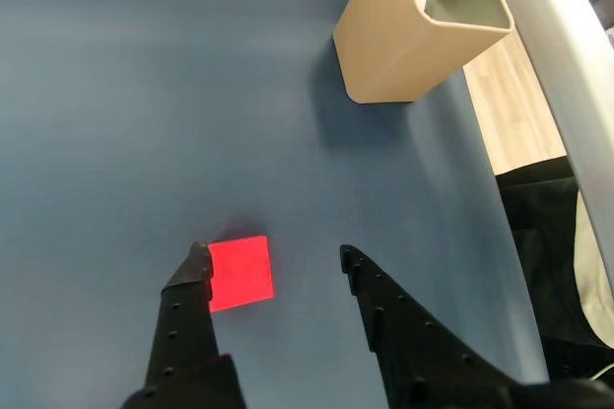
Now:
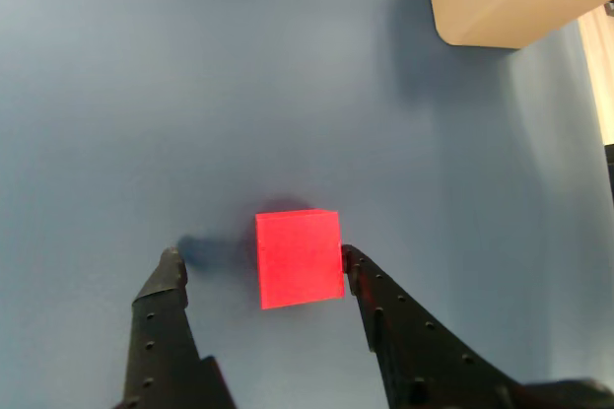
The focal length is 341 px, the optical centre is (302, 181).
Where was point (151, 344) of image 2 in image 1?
on the gripper
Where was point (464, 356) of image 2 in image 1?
on the gripper
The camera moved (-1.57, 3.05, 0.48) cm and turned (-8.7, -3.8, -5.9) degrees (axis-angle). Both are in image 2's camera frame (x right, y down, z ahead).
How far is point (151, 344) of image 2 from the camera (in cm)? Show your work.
Same point in image 1: it moves with the camera, so can't triangulate
Depth ≈ 9.1 cm
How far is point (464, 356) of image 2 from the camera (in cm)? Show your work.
Same point in image 1: it moves with the camera, so can't triangulate
Depth ≈ 8.0 cm
